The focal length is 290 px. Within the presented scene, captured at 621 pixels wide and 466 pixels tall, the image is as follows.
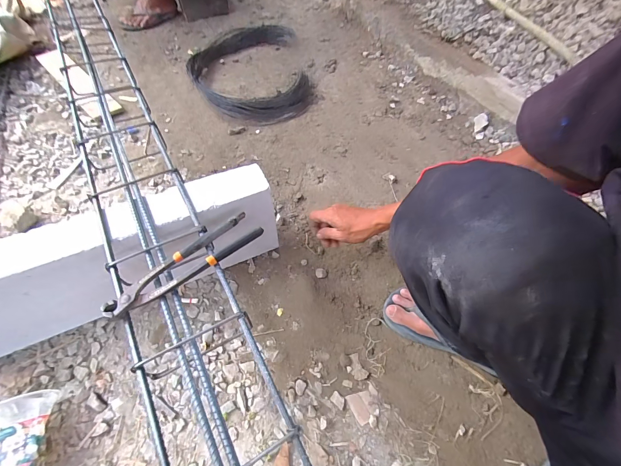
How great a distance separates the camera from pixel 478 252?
0.595 feet

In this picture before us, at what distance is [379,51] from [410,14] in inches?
6.24

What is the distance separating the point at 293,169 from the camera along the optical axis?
846mm

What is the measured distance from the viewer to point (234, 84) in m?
1.088

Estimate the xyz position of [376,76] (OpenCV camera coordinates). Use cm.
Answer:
(23.7, -56.3, 106.3)

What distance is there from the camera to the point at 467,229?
0.186 m

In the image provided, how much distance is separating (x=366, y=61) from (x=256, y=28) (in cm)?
56.1

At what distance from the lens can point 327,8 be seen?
4.626 feet

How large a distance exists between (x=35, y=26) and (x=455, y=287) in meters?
2.113

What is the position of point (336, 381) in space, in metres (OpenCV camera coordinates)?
(0.047, 0.268, 0.525)

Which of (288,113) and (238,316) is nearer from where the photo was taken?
(238,316)

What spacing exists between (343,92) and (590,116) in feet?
2.880

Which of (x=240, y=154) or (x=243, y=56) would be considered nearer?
(x=240, y=154)

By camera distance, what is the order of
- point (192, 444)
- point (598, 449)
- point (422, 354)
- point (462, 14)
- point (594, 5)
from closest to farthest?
1. point (598, 449)
2. point (192, 444)
3. point (422, 354)
4. point (594, 5)
5. point (462, 14)

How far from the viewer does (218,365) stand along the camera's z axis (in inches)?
21.43

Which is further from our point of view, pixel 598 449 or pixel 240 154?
pixel 240 154

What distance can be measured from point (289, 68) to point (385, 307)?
3.246 ft

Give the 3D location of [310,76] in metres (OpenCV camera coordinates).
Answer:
(0.003, -0.579, 1.102)

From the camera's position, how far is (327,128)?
914mm

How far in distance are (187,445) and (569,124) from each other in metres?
0.662

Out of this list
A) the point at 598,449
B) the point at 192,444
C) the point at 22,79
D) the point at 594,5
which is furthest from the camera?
the point at 22,79

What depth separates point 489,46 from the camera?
2.992 feet

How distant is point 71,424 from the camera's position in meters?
0.506
